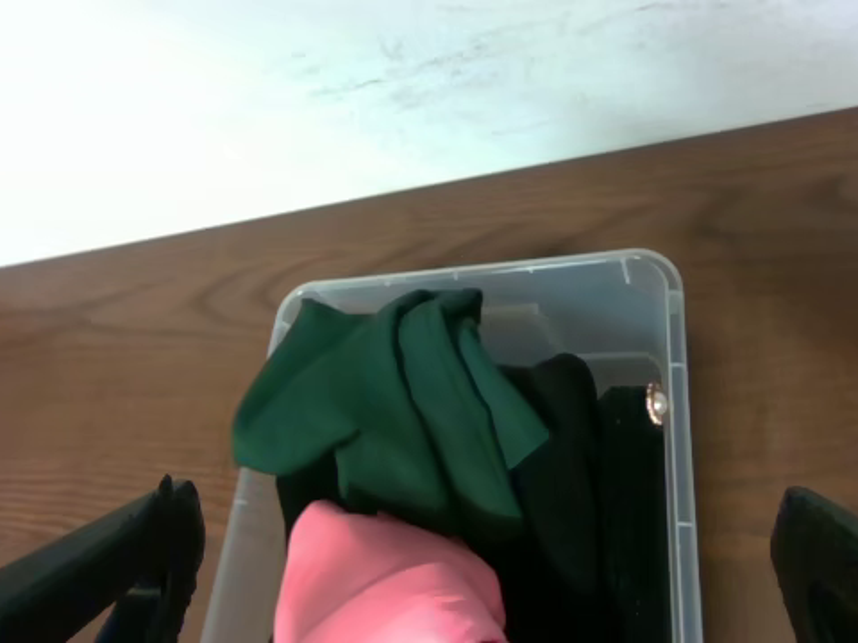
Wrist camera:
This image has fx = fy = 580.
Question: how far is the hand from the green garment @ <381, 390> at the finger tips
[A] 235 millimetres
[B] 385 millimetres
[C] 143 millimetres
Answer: A

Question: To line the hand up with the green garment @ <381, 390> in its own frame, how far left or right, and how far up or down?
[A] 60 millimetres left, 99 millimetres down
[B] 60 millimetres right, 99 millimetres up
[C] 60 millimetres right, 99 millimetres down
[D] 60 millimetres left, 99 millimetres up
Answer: A

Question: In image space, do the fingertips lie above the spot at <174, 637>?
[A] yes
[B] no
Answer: A

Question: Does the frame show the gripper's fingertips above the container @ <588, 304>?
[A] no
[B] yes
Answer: A

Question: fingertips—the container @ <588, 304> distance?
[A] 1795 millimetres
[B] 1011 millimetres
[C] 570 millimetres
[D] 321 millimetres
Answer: D

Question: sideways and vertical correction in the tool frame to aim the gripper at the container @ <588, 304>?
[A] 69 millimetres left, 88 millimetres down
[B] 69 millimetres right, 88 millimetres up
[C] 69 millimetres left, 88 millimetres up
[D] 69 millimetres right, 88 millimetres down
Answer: D

